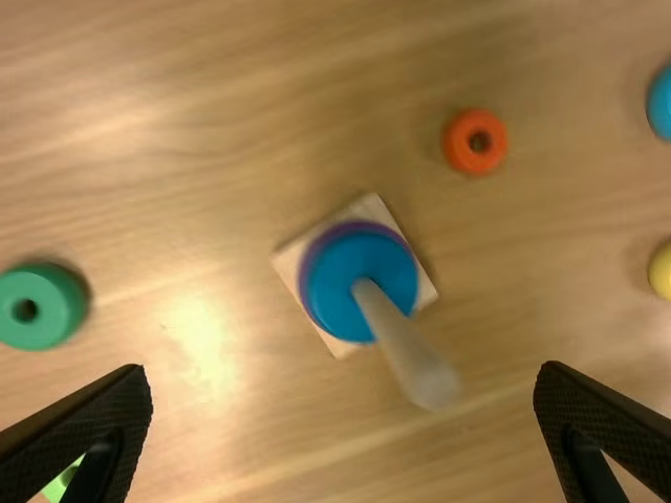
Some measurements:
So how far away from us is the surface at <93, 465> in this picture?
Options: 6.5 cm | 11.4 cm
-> 6.5 cm
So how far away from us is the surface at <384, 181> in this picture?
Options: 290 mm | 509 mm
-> 290 mm
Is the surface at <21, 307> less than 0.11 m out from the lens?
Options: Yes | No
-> No
